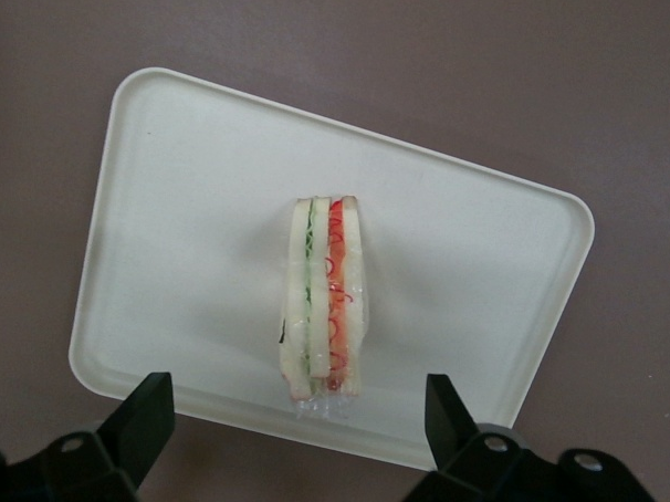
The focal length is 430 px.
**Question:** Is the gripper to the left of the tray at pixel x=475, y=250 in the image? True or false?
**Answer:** true

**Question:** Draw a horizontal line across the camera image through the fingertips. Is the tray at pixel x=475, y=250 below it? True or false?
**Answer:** False.

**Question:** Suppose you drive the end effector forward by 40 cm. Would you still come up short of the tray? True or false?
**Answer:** false

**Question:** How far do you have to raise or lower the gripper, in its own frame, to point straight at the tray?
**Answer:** Roughly 1.5 cm up.

